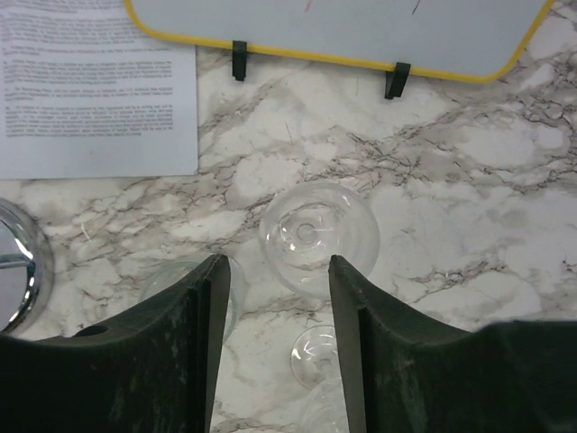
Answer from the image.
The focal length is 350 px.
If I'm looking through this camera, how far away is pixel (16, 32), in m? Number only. 0.334
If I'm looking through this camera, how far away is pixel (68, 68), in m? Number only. 0.342
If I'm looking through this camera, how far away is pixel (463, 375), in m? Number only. 0.039
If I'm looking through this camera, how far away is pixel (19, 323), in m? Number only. 0.334
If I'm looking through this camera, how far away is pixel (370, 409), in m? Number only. 0.076
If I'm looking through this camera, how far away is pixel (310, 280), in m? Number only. 0.356
